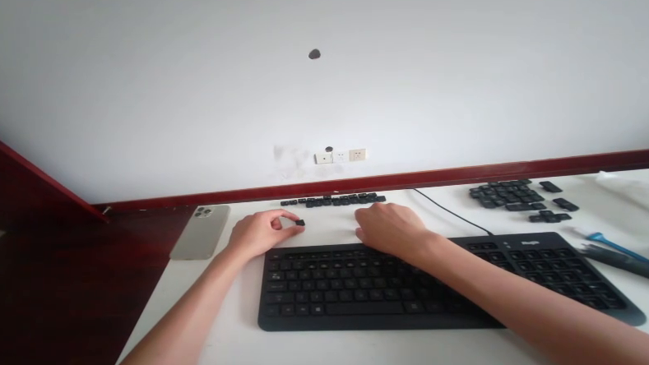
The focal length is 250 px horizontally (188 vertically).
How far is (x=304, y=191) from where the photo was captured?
159.6 centimetres

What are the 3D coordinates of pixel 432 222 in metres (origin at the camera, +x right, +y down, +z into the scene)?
(0.176, 0.089, 0.444)

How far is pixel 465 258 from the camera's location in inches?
11.47

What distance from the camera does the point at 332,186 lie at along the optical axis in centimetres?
155.5

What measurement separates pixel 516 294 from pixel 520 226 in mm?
216

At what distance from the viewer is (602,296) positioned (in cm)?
32.9

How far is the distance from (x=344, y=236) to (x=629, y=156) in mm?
2321

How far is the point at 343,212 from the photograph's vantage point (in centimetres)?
49.1

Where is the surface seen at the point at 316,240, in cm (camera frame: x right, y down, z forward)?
(-1.4, 12.9, 42.6)

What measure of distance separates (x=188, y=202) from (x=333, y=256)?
5.613ft

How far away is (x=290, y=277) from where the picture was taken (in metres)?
0.36

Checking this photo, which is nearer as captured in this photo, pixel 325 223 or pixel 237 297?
pixel 237 297

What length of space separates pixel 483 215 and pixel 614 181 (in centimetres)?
24.7

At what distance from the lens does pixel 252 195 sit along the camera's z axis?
168.1 cm

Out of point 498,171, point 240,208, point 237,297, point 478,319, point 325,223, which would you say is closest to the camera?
point 478,319

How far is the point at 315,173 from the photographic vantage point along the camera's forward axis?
1466mm

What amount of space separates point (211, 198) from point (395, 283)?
5.531ft

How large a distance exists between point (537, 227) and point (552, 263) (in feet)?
0.29

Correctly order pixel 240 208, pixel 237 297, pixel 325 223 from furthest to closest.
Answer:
1. pixel 240 208
2. pixel 325 223
3. pixel 237 297

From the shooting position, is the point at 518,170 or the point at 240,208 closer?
the point at 240,208

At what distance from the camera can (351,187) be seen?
1574 millimetres

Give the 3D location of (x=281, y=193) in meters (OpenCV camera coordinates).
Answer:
(-0.291, 0.102, 1.658)

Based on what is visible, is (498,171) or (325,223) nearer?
(325,223)
